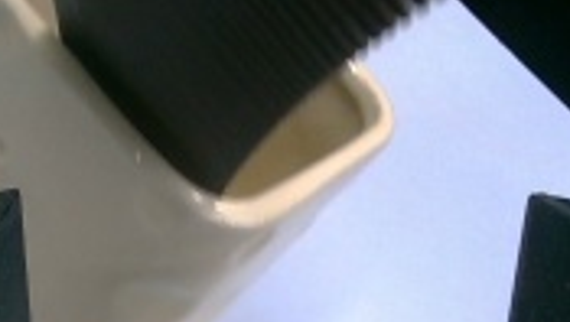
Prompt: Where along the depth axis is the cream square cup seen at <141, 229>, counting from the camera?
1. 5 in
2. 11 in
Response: 1

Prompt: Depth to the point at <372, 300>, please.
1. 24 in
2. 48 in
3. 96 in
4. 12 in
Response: 4

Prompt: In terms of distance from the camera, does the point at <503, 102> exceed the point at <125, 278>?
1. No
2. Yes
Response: 2

